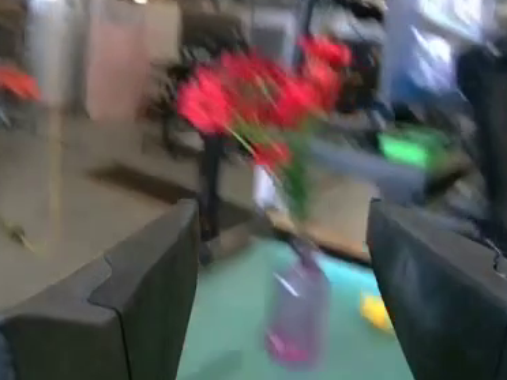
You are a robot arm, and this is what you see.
1. Give me the in-plane correction for aiming the gripper at the pink vase.
[A] left: 48 millimeters; up: 260 millimeters
[B] right: 48 millimeters; up: 260 millimeters
[C] left: 48 millimeters; down: 260 millimeters
[D] right: 48 millimeters; down: 260 millimeters
[D] right: 48 millimeters; down: 260 millimeters
2. What distance lies between the red bloom at (271, 151) and the tips of the gripper?
[A] 470 millimeters
[B] 273 millimeters
[B] 273 millimeters
3. How much further along its pointing direction must the tool tip go to reach the level of the pink vase?
[A] 289 millimeters
[B] 187 millimeters
[C] 447 millimeters
[A] 289 millimeters
